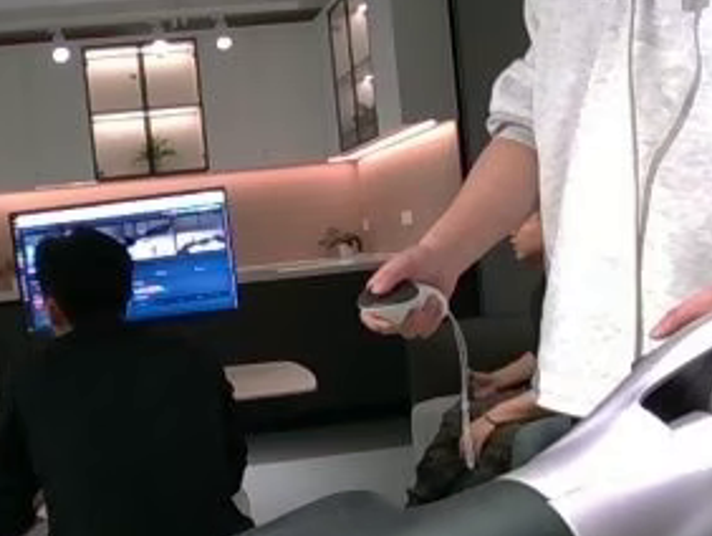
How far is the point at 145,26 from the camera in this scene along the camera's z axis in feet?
21.214

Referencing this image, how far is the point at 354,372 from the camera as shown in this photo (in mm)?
4710

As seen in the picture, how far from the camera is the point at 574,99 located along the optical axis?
1055 millimetres

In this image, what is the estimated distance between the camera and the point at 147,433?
1.720 m

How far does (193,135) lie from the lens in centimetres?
651.6

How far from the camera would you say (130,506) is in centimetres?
170.3

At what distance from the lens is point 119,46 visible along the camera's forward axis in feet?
21.112

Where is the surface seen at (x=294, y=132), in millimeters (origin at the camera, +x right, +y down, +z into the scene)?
(-422, -887, 6647)

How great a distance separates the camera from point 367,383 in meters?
4.729

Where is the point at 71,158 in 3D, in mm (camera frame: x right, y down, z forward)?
(-1851, -716, 6344)

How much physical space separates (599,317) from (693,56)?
0.255 m

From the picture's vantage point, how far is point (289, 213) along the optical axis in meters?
5.845

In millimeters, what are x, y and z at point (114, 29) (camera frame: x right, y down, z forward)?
(-1580, -1559, 6433)
